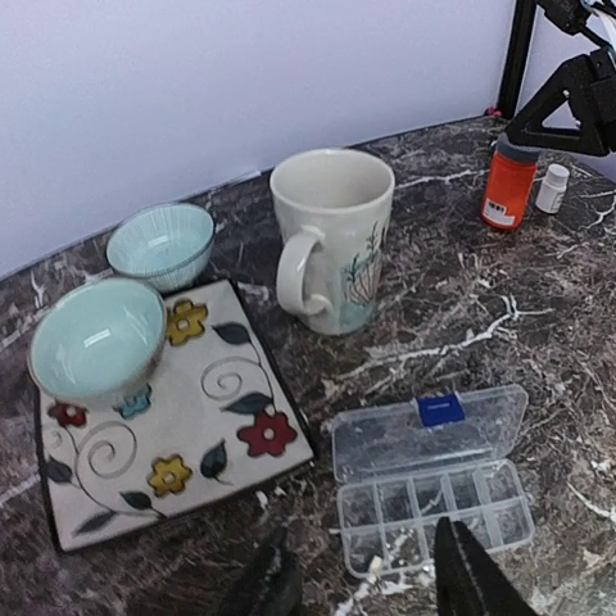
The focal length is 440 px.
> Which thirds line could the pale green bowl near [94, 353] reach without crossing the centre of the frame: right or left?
left
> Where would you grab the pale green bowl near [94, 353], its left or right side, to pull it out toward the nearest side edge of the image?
left
